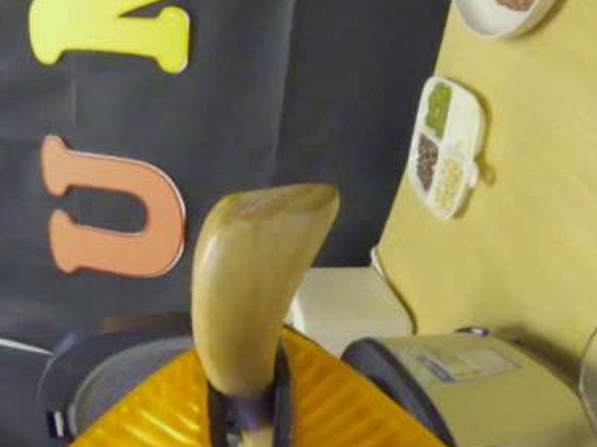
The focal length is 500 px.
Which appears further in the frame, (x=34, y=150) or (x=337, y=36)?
(x=34, y=150)

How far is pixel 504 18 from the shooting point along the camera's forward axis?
1.429 ft

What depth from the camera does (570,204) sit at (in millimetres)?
381

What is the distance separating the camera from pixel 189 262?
35.95 inches

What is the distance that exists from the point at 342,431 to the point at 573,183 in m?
0.373

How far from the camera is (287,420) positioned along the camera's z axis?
9.8cm

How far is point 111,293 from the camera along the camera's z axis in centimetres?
94.3

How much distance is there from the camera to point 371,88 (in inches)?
29.50

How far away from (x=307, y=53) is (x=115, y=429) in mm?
716

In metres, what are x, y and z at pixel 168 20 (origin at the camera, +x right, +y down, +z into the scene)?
(-0.200, -0.358, 0.678)

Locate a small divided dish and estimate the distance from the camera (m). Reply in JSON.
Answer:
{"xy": [446, 147], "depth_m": 0.593}

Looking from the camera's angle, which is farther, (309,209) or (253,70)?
(253,70)

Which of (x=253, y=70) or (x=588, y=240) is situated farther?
(x=253, y=70)

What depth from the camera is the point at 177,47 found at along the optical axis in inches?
27.72

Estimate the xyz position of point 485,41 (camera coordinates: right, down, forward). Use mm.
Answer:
(231, -233, 509)

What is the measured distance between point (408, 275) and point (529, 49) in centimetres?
43.0

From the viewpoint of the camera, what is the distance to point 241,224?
0.316ft

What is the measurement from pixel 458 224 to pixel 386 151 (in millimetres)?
264
